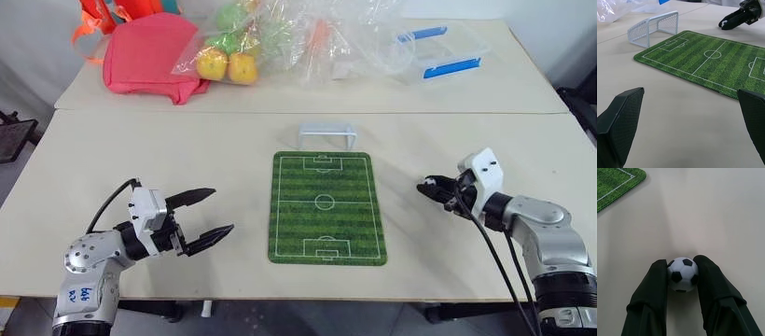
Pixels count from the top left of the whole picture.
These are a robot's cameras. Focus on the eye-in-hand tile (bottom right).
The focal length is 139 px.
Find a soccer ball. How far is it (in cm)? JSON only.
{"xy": [682, 274], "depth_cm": 8.0}
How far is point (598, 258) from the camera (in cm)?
11.2
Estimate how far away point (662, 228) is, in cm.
12.9
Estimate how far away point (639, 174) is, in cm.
15.7
